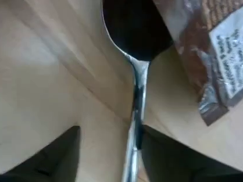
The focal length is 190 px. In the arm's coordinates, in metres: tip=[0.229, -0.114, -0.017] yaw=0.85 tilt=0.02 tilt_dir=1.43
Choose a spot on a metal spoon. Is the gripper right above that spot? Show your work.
Metal spoon: at (137, 87)
Going straight down, the gripper lands at: (113, 135)
Offset right in the picture ≈ 0.011 m
Offset up in the picture ≈ 0.030 m
Picture right, in the arm's axes = (cos(yaw), sin(yaw)) = (cos(0.85), sin(0.85)) = (0.660, 0.751)
Picture up, in the arm's axes = (-sin(yaw), cos(yaw)) = (-0.751, 0.660)
Move = offset right * picture right + offset up * picture up = 0.011 * (0.660, 0.751) + 0.030 * (-0.751, 0.660) = (-0.015, 0.028) m
Target = tip + move = (0.229, -0.114) + (-0.015, 0.028) = (0.214, -0.086) m
Length of the move = sqrt((-0.015)^2 + 0.028^2) = 0.032 m
Lined up (within 0.02 m)? 0.032 >= 0.02, so no
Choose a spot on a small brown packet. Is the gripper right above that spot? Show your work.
Small brown packet: at (227, 47)
Going straight down, the gripper lands at: (113, 135)
Offset right in the picture ≈ 0.045 m
Offset up in the picture ≈ 0.050 m
Picture right, in the arm's axes = (cos(yaw), sin(yaw)) = (cos(0.85), sin(0.85)) = (0.660, 0.751)
Picture up, in the arm's axes = (-sin(yaw), cos(yaw)) = (-0.751, 0.660)
Move = offset right * picture right + offset up * picture up = 0.045 * (0.660, 0.751) + 0.050 * (-0.751, 0.660) = (-0.008, 0.067) m
Target = tip + move = (0.229, -0.114) + (-0.008, 0.067) = (0.221, -0.047) m
Length of the move = sqrt((-0.008)^2 + 0.067^2) = 0.067 m
Lined up (within 0.02 m)? 0.067 >= 0.02, so no
